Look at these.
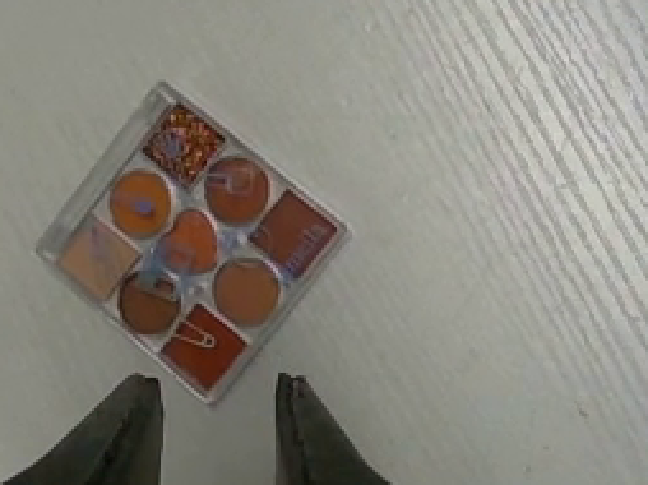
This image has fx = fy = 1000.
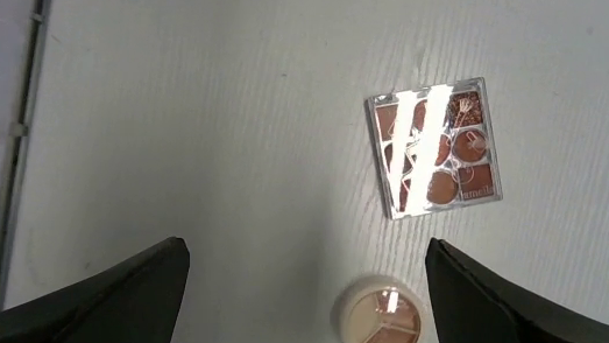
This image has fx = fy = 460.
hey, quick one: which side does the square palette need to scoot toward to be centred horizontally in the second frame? Left.
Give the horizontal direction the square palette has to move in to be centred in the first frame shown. Right.
